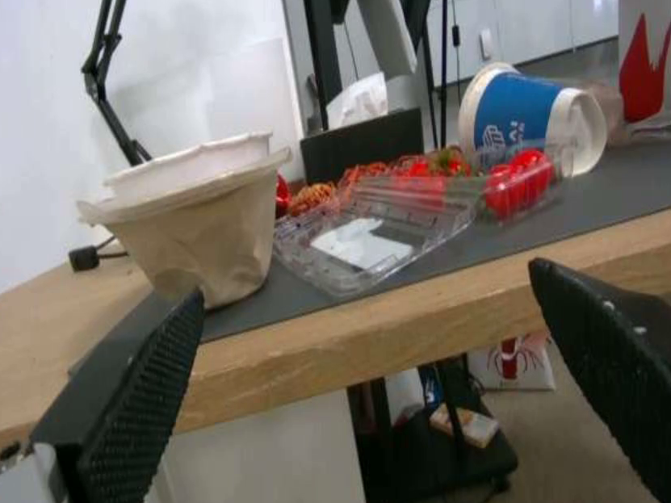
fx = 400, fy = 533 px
Work out whether the paper bowl at (195, 224) or the tipped blue cup at (529, 115) is the more distant one. the tipped blue cup
Measure the straight-line distance from the dark mat at (631, 180) to the tipped blue cup at (529, 115). 9.2 cm
Quick one: depth of the spot at (534, 91)? 34.6 cm
Depth of the dark mat at (631, 180) from the viewer? 28.2 cm
Looking at this photo, what's the depth of the spot at (504, 371)? 139.1 cm
What distance separates the spot at (670, 381) from the paper bowl at (195, 224)? 20.1 cm
How far away does the spot at (592, 462) sit from the point where this was shot? 107.8 cm
How far does the spot at (601, 366) lie from the point of view of this shot? 8.8 cm
